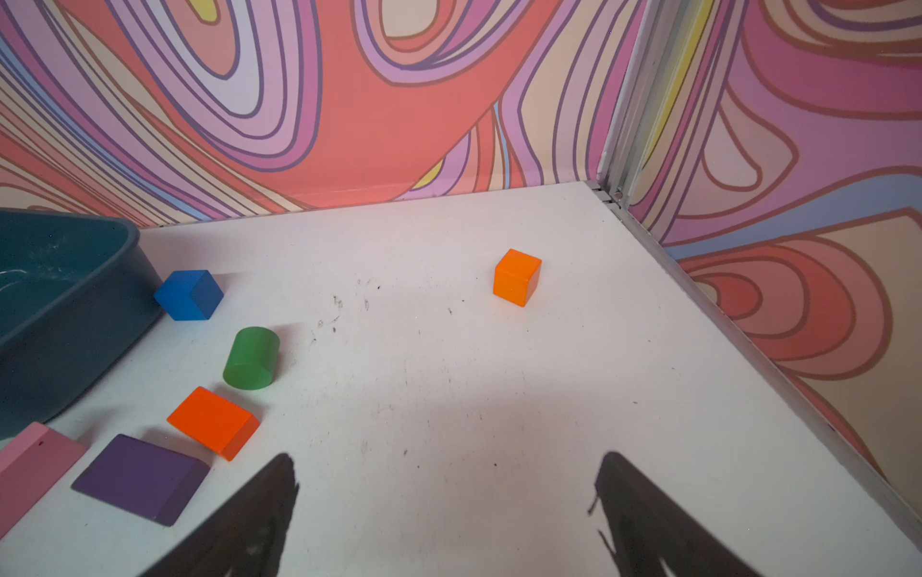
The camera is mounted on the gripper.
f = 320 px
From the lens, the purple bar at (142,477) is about 19 centimeters away.
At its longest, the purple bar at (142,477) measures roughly 6 centimeters.
